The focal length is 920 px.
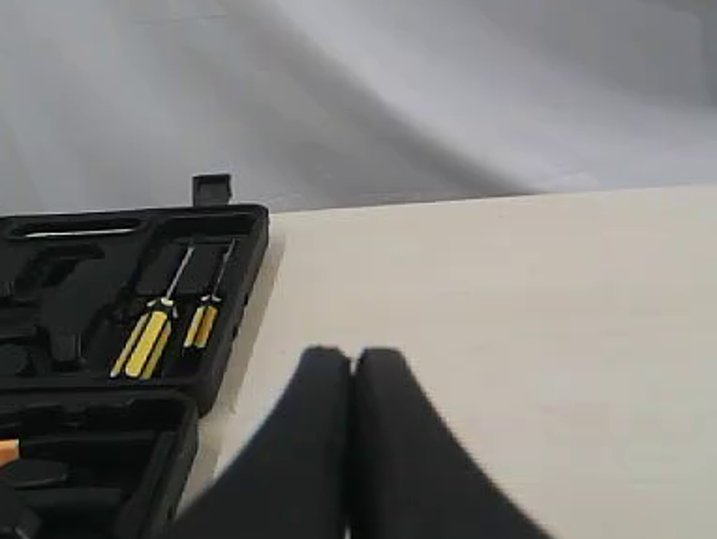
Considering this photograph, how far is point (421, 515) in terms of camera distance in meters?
0.079

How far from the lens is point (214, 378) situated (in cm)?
51.0

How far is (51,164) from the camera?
1.128 metres

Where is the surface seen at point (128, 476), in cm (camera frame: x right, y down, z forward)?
(-10.9, 9.7, 44.7)

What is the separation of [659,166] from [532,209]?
0.408 meters

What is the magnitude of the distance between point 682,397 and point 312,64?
2.115 feet

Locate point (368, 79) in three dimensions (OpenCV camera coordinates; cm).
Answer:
(1.2, -21.1, 101.6)

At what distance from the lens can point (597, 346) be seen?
528 millimetres

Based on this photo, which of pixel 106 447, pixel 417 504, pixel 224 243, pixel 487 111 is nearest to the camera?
pixel 417 504

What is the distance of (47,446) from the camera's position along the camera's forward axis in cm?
46.8

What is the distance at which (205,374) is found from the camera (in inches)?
19.77

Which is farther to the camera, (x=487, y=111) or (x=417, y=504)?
(x=487, y=111)

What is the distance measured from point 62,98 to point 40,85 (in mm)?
30

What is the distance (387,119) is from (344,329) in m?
0.513

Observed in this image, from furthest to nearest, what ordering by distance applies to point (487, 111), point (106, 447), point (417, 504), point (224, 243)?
point (487, 111)
point (224, 243)
point (106, 447)
point (417, 504)

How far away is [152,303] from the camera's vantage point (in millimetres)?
578

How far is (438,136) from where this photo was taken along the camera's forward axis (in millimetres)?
1035

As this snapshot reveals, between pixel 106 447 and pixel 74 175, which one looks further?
pixel 74 175

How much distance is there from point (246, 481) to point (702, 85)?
1.000m

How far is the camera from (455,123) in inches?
40.72

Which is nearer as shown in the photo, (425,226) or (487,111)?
(425,226)

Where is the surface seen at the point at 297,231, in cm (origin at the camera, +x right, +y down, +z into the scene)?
(-4.6, -2.8, 69.5)

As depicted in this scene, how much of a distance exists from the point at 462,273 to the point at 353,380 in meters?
0.516
